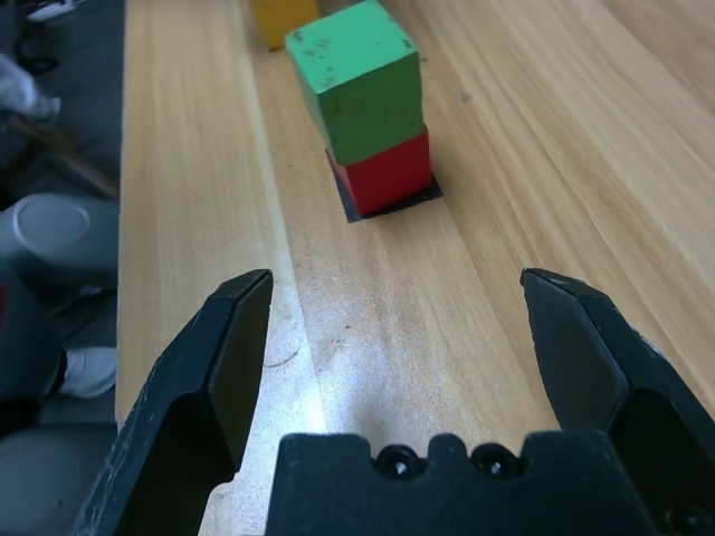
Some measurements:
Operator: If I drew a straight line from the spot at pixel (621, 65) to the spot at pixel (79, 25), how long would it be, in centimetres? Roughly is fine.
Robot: Approx. 242 cm
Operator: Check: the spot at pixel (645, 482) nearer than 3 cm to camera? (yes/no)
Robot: No
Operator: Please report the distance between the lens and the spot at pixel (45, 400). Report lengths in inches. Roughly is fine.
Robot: Approx. 15 in
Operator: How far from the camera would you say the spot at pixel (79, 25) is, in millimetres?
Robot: Approx. 1965 mm
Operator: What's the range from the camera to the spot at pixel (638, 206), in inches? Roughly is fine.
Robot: Approx. 8 in
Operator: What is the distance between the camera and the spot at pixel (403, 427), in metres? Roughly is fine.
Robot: Approx. 0.17 m
